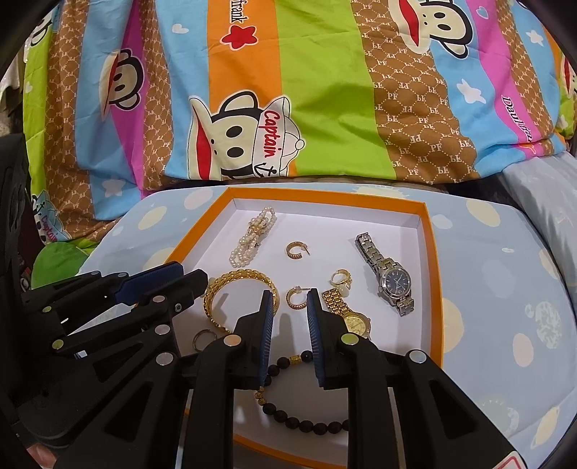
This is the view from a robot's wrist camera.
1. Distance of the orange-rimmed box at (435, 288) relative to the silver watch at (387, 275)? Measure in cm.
3.7 cm.
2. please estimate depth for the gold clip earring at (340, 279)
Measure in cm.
17.2 cm.
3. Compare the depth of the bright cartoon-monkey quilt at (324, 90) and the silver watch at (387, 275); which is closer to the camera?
The silver watch.
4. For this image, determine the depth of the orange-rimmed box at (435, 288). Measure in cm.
12.5 cm.
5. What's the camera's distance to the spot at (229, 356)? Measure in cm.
7.0 cm.
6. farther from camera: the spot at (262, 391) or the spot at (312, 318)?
The spot at (262, 391).
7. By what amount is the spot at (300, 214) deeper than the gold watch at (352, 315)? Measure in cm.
9.6 cm.
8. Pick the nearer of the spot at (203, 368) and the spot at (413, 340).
The spot at (203, 368).
